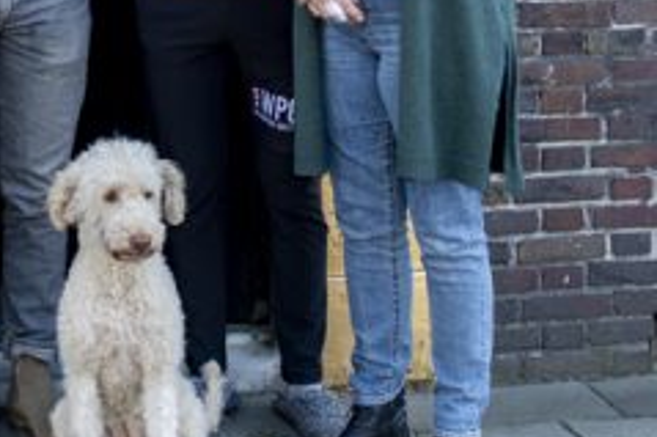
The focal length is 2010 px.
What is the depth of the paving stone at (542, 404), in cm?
525.4
